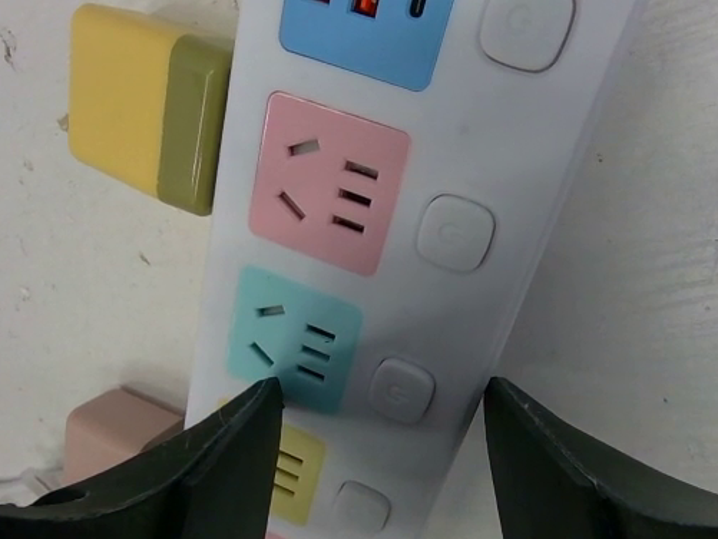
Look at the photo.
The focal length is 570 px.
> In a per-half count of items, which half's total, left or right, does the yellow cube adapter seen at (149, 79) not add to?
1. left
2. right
2
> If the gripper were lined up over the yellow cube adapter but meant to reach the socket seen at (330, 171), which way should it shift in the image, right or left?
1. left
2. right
2
